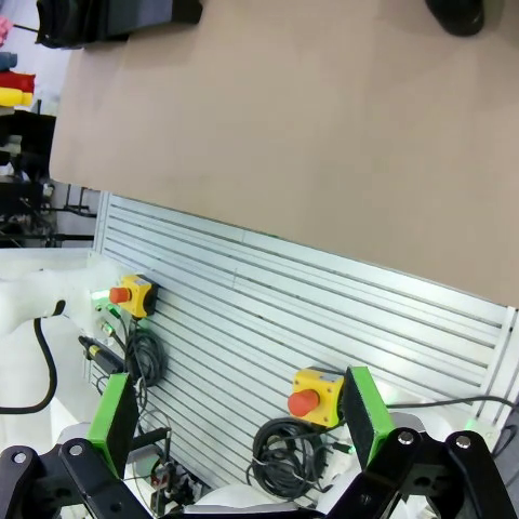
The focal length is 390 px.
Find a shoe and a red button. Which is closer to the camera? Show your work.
Shoe: at (461, 16), depth ≈ 30.5 cm
Red button: at (304, 400), depth ≈ 55.1 cm
Depths: 30.5 < 55.1
Answer: shoe
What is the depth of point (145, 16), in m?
0.59
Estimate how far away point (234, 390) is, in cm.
76.7
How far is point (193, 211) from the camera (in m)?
0.62
